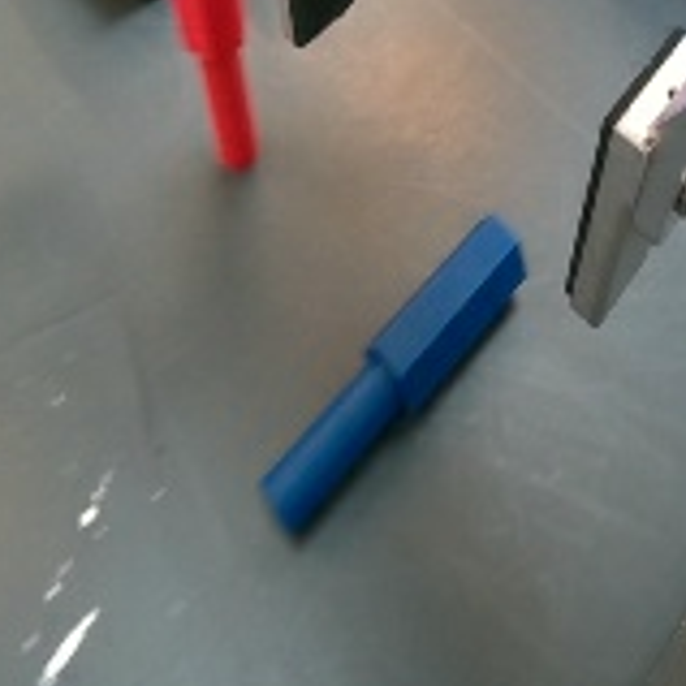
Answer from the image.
Looking through the camera, point [437, 679] is about 18.8 centimeters away.
From the viewpoint of this photo, point [463, 304] is 20.8 centimeters away.
Of point [252, 23] and point [412, 502], the one nearer the lens is point [412, 502].
